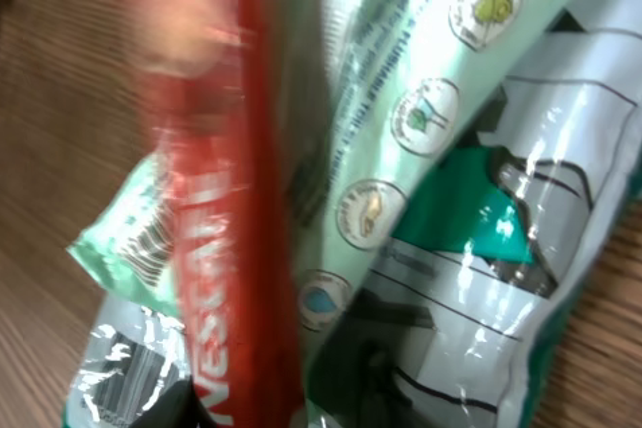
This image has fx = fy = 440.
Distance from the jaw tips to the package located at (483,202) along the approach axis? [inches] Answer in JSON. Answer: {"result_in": 0.4}
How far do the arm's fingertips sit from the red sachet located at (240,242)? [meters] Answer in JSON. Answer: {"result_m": 0.042}
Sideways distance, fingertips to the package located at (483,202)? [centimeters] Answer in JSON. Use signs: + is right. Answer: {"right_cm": 4.1}
